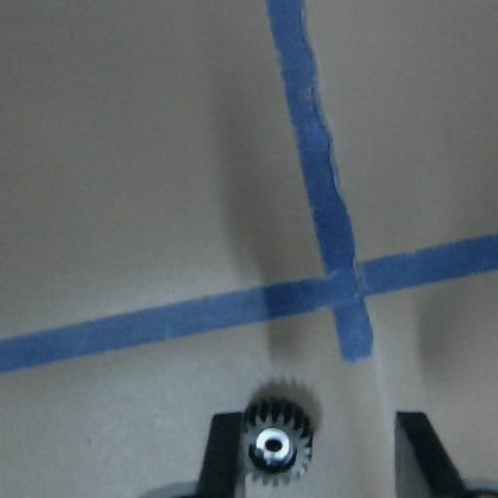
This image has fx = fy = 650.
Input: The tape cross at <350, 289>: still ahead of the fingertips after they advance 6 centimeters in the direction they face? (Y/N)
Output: N.
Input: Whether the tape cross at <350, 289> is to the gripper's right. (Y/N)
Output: Y.
